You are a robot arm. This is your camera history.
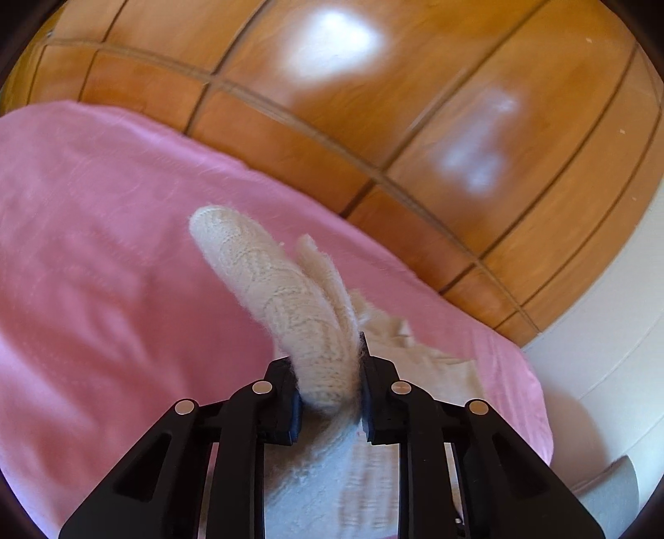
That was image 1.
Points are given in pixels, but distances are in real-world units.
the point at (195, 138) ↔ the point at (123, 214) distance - 307mm
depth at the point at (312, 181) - 506mm
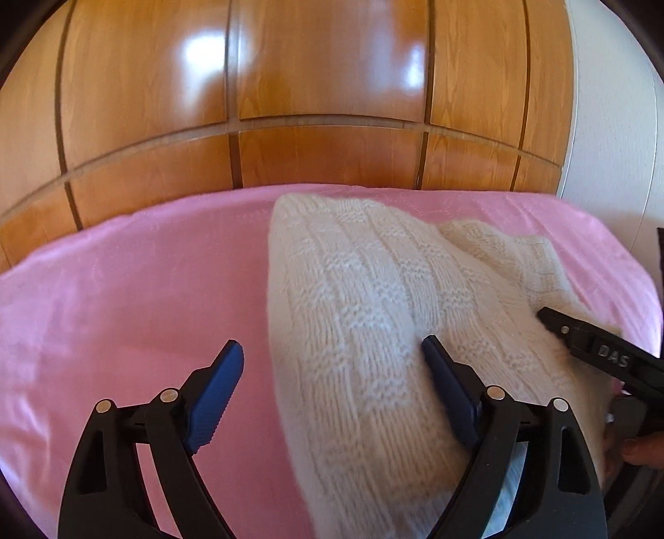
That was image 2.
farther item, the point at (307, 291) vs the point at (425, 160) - the point at (425, 160)
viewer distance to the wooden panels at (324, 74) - 357mm
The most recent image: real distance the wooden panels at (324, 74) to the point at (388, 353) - 478mm
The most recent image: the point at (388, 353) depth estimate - 104mm
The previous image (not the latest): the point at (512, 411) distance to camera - 490mm
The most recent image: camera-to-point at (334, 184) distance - 477mm
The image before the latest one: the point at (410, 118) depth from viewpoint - 410mm
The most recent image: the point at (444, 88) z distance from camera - 415mm
